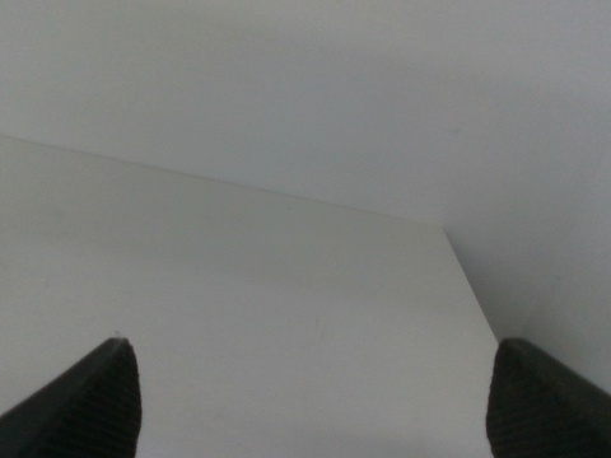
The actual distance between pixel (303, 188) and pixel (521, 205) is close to 25 cm.
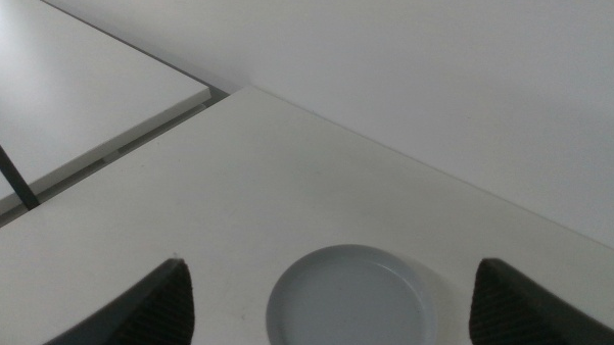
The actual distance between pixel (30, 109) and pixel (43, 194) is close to 24 cm.
